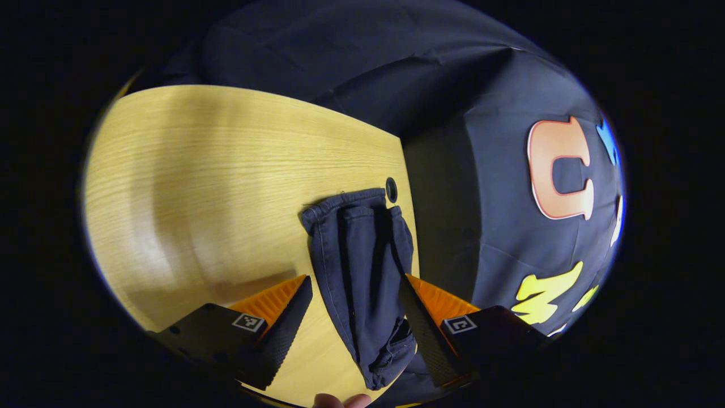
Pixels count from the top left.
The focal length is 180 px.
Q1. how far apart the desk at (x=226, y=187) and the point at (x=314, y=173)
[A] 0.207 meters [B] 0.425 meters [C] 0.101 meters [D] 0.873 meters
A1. C

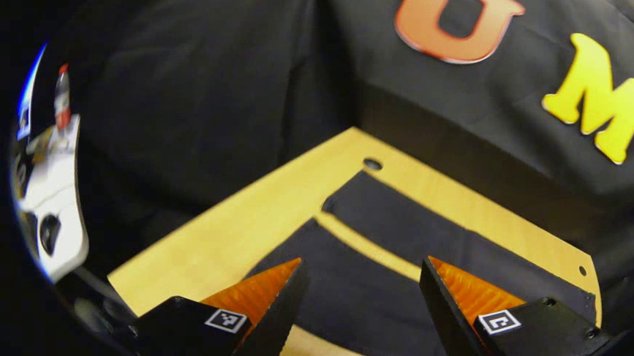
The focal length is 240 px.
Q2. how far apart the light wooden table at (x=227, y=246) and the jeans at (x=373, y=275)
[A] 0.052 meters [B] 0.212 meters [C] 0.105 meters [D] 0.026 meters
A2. B

